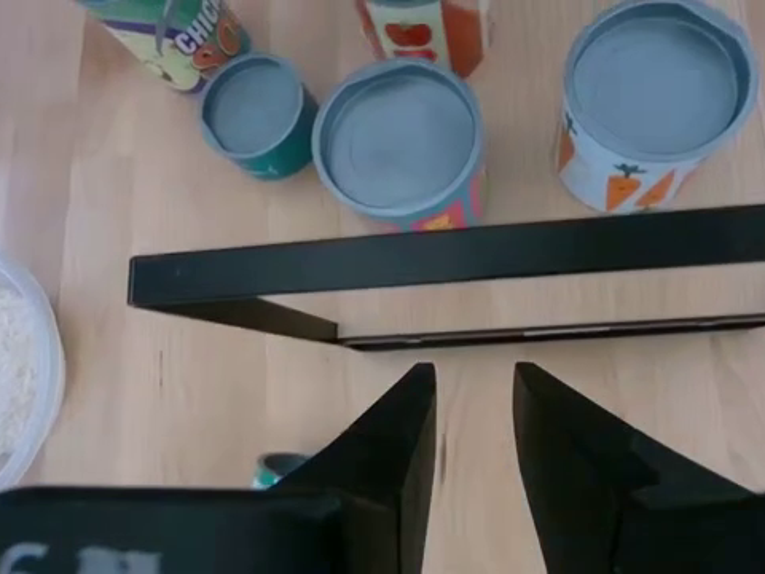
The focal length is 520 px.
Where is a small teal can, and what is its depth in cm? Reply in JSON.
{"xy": [257, 104], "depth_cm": 29.4}
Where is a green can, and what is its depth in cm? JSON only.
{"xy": [184, 34], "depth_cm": 28.6}
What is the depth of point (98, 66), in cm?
35.4
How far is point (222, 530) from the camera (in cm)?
3.6
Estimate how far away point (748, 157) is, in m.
0.233
